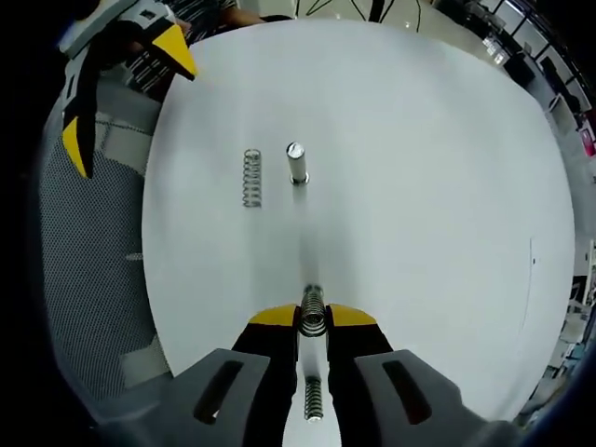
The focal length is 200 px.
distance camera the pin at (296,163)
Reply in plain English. As far as I can tell, the pin at (296,163) is 13.0 centimetres from the camera.
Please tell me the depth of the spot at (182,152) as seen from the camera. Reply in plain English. The distance between the lens and the spot at (182,152) is 18.4 centimetres.
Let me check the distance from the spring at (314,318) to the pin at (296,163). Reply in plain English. The distance of the spring at (314,318) from the pin at (296,163) is about 10.0 centimetres.
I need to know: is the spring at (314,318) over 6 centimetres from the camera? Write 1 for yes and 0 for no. 1
